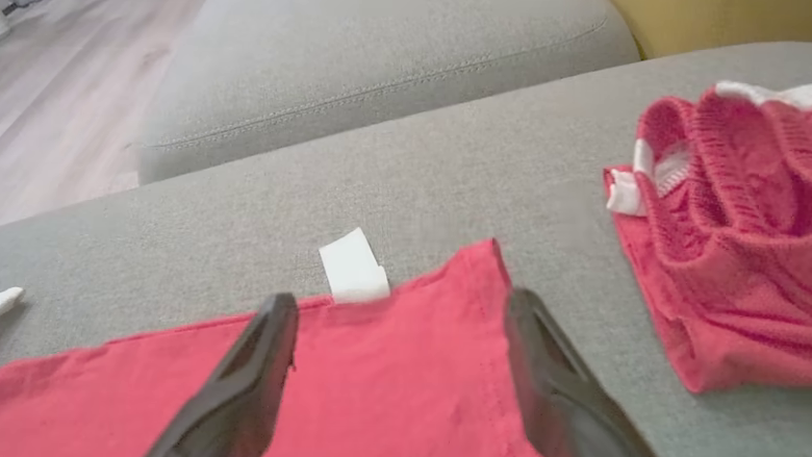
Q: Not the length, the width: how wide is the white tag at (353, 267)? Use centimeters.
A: 2.6 cm
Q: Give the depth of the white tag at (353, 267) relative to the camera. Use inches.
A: 10.0 in
